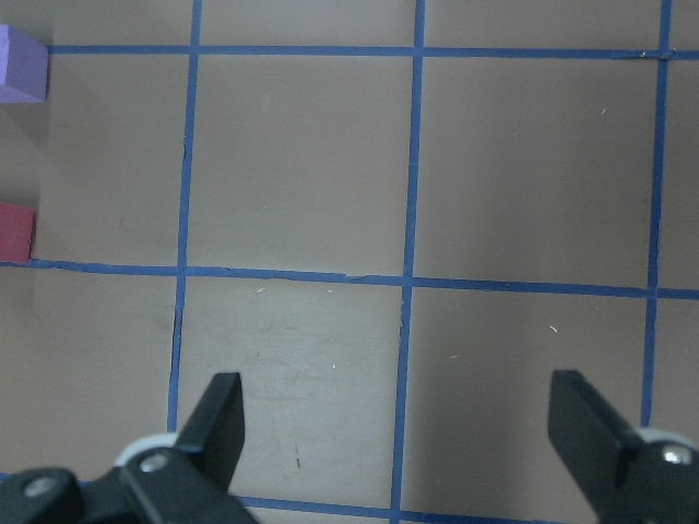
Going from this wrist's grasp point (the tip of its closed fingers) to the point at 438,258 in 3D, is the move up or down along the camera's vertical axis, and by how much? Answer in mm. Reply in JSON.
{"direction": "up", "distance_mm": 41}

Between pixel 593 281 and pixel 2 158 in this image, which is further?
pixel 2 158

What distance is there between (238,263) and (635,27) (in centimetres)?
47.0

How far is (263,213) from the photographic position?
0.539 m

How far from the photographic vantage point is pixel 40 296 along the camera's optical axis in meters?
0.558

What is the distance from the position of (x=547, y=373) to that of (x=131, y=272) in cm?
44.7

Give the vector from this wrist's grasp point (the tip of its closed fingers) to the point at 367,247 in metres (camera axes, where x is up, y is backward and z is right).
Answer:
(0.052, -0.370, -0.002)

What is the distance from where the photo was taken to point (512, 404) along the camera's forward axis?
513 millimetres

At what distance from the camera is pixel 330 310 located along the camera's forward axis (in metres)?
0.531

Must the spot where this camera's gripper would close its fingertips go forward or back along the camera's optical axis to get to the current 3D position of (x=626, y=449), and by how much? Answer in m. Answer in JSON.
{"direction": "back", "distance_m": 0.053}

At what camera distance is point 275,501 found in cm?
53.0

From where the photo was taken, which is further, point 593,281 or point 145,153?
point 145,153

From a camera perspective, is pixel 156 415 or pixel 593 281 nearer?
pixel 593 281

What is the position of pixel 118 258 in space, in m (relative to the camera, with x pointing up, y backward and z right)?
(0.002, -0.551, -0.260)

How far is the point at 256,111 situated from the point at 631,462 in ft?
1.667

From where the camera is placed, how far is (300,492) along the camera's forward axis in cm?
52.9

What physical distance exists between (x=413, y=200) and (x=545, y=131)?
150 mm

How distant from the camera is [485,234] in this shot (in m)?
0.519

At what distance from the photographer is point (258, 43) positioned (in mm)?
544

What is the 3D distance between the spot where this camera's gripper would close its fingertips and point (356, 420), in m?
0.388

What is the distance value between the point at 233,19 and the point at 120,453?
48.2 cm

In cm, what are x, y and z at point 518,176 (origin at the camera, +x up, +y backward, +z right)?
(8.5, -51.8, 16.1)

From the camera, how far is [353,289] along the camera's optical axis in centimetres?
52.9

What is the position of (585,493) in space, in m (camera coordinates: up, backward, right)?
(-0.056, -0.121, 0.054)

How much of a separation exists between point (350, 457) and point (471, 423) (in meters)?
0.129
